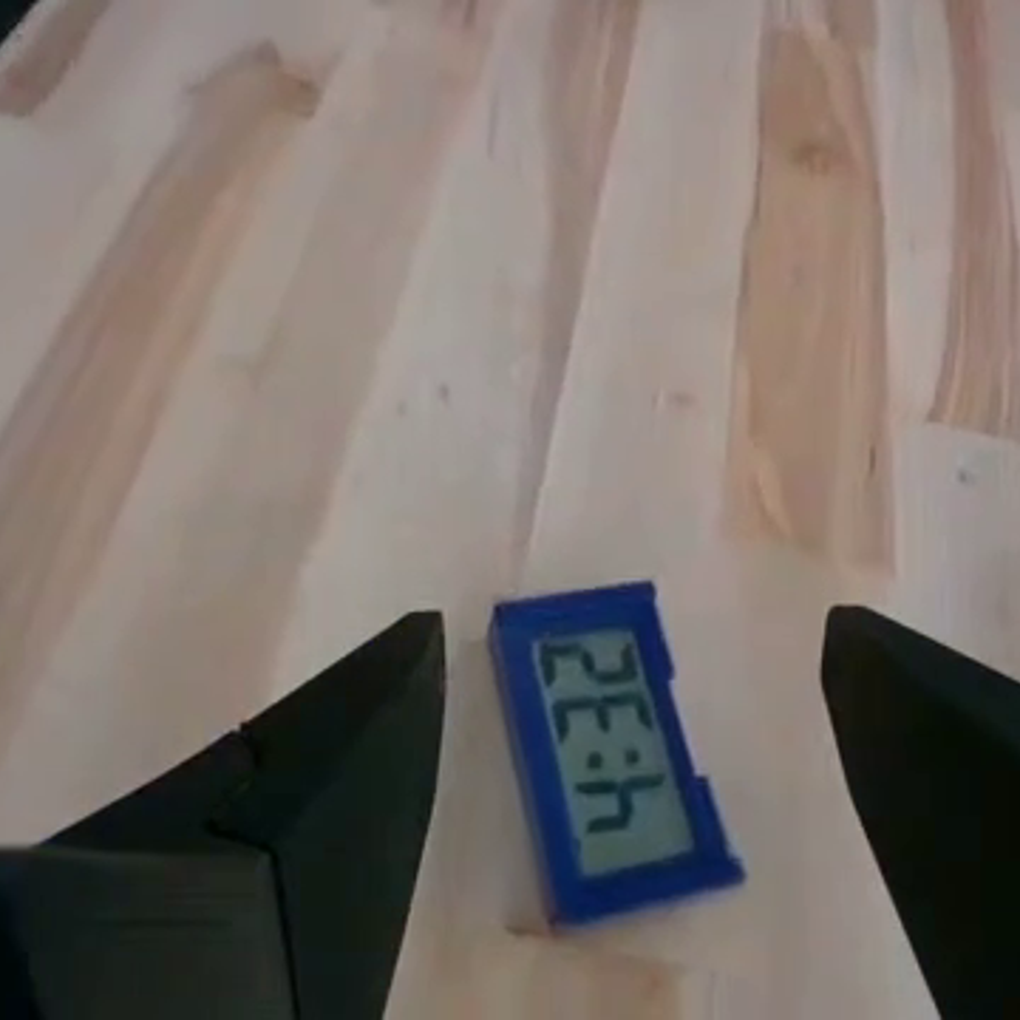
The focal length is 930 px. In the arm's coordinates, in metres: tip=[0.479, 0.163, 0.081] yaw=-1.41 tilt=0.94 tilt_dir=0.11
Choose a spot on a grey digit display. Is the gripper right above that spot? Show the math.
Grey digit display: pixel (619, 780)
Spot straight below the gripper: (600, 827)
Gap right in the image ≈ 0.003 m
Gap up in the image ≈ 0.009 m
Image right, in the arm's axes = (cos(yaw), sin(yaw)) = (cos(-1.41), sin(-1.41)) = (0.160, -0.987)
Image up, in the arm's axes = (-sin(yaw), cos(yaw)) = (0.987, 0.160)
Move = gap right · image right + gap up · image up = 0.003 · (0.160, -0.987) + 0.009 · (0.987, 0.160) = (0.009, -0.002) m
Goal = tip + move = (0.479, 0.163) + (0.009, -0.002) = (0.488, 0.161) m
Distance to move = √(0.009² + (-0.002)²) = 0.009 m
Lined up (within 0.02 m)? 0.009 < 0.02, so yes
